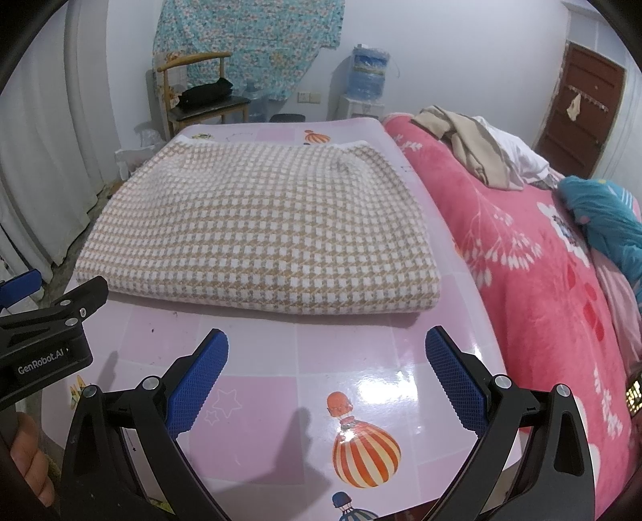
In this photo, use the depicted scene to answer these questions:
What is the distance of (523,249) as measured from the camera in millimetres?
403

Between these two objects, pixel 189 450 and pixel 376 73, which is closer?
pixel 189 450

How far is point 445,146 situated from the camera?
589mm

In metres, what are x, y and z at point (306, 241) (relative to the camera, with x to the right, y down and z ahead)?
(-0.023, -0.026, 0.282)

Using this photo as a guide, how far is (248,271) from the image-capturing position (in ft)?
0.828

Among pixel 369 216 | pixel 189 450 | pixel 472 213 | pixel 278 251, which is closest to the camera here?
pixel 189 450

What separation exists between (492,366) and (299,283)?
11.38 inches

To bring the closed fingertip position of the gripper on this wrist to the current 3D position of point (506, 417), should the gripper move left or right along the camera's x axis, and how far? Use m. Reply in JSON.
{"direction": "right", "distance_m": 0.050}

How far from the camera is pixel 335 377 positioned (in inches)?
8.99

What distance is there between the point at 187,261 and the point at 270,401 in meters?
0.176

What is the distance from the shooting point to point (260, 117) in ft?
4.979

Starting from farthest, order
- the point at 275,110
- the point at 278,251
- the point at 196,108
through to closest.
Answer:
the point at 275,110 > the point at 196,108 > the point at 278,251

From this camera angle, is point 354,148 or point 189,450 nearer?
point 189,450

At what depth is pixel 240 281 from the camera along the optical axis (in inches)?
9.64

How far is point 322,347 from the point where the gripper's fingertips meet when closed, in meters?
0.128

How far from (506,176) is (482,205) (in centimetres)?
24.9

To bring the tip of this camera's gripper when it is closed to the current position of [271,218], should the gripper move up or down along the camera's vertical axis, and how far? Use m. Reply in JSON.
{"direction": "up", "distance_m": 0.092}

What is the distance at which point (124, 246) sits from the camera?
259 mm

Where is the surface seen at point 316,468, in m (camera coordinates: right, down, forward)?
(-0.009, 0.184, 0.166)

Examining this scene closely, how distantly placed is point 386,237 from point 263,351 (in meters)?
0.203

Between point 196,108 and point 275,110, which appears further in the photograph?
point 275,110

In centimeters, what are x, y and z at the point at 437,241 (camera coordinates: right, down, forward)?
(18.0, -3.8, 37.1)

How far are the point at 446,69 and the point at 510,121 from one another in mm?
925

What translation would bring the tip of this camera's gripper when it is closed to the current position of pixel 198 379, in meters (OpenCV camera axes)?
(-0.047, 0.005, -0.056)

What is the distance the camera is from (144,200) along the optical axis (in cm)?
30.8

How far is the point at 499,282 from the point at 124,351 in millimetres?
581

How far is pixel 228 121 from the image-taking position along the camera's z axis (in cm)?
136.3
